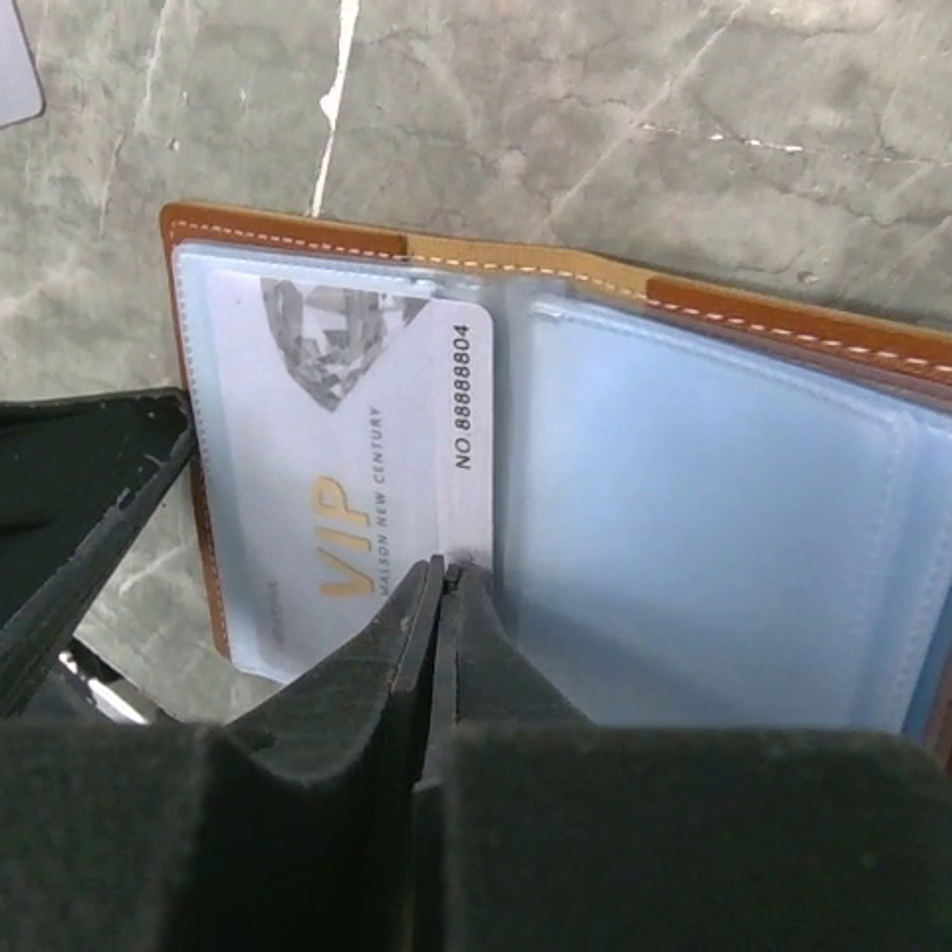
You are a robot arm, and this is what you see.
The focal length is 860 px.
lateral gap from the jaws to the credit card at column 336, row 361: Left: 0.017 m
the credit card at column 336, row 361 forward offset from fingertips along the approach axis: 0.022 m
